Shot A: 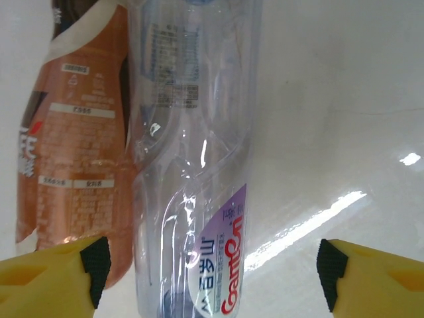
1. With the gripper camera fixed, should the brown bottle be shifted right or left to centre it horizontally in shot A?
right
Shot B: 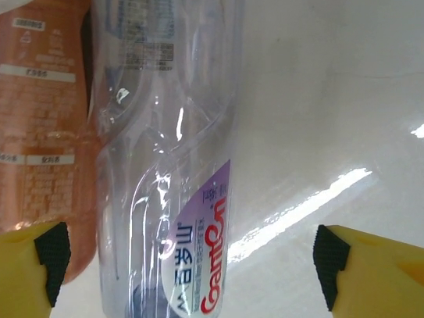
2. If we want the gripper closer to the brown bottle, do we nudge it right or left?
left
